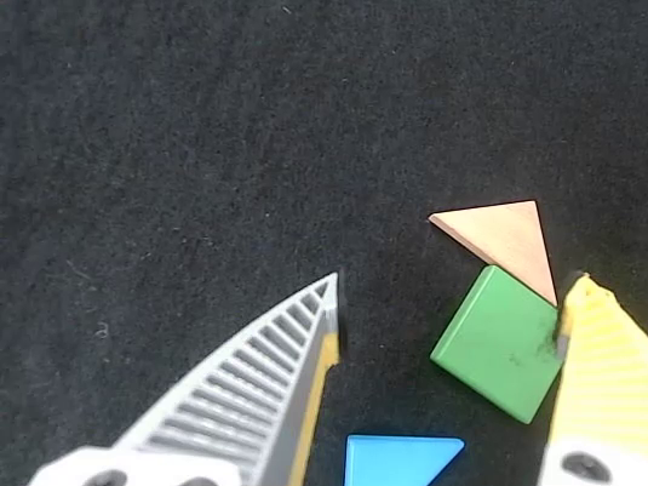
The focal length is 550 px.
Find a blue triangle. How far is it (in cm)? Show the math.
Position in the image: (394, 464)
Edges: (344, 469), (443, 469)
Span in pixels = 443 - 344 = 99 px
Physical span: about 2.9 cm
Depth = focal length * physical span / span in pixels = 550 * 2.9 / 99 = 16.1 cm
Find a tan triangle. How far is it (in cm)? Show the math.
Position in the image: (502, 240)
Edges: (490, 263), (530, 201)
Span in pixels = sqrt((530 - 490)^2 + (263 - 201)^2) = 74 px
Physical span: about 2.5 cm
Depth = focal length * physical span / span in pixels = 550 * 2.5 / 74 = 18.6 cm
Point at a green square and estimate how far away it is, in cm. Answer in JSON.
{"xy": [499, 344], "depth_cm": 16.7}
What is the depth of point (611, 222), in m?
0.187
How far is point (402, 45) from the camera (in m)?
0.187
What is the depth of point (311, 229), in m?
0.172
